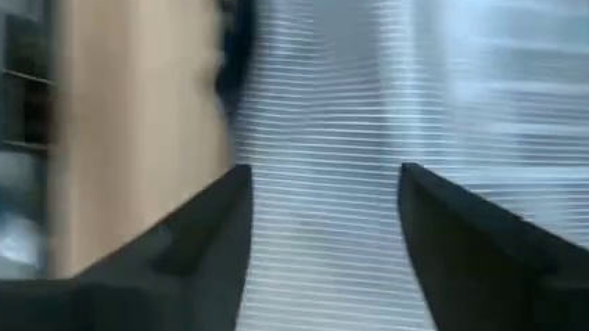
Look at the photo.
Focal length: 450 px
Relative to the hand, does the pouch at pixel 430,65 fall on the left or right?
right
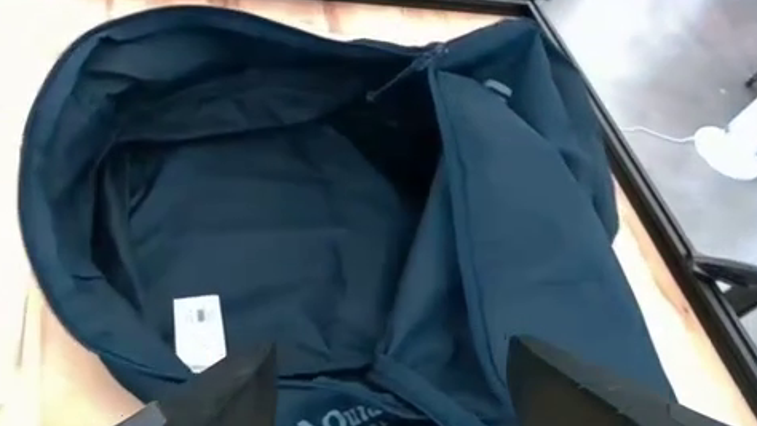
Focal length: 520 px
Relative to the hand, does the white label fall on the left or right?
left
